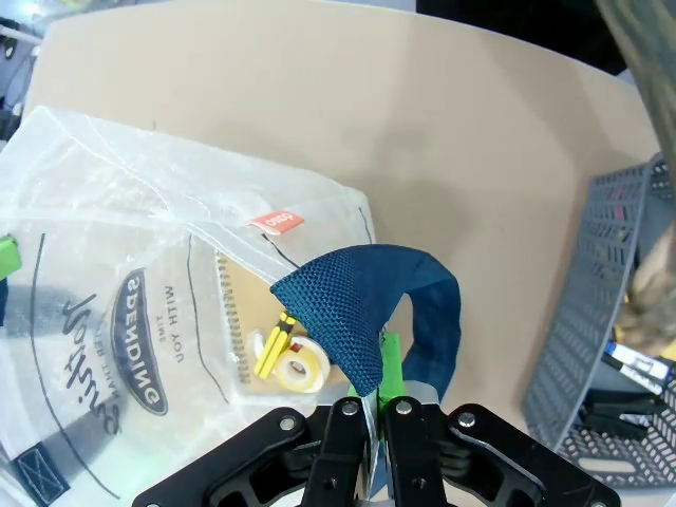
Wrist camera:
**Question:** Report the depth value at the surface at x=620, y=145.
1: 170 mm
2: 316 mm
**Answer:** 2

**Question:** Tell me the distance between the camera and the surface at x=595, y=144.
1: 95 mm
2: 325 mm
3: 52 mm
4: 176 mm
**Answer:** 2

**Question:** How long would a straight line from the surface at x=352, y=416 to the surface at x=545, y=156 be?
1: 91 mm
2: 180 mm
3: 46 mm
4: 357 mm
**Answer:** 4

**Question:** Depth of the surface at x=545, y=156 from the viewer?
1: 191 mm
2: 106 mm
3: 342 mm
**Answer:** 3

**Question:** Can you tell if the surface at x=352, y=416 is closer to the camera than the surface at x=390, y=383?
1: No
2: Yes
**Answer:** 2

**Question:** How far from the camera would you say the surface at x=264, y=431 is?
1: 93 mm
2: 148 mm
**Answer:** 1

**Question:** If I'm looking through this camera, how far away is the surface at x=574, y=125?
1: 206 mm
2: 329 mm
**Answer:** 2

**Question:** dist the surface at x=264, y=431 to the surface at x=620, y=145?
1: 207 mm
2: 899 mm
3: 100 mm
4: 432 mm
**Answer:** 4

